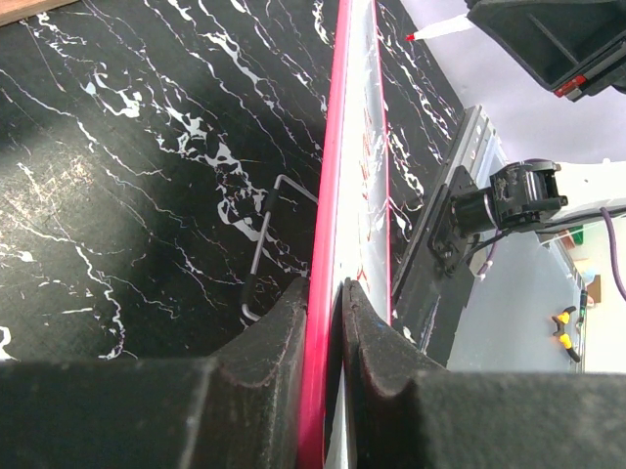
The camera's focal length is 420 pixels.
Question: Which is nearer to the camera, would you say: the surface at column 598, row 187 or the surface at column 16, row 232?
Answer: The surface at column 16, row 232.

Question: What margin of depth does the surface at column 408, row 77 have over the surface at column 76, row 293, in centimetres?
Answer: 36.7 centimeters.

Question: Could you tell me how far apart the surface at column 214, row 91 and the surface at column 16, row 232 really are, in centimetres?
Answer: 20.2 centimeters.

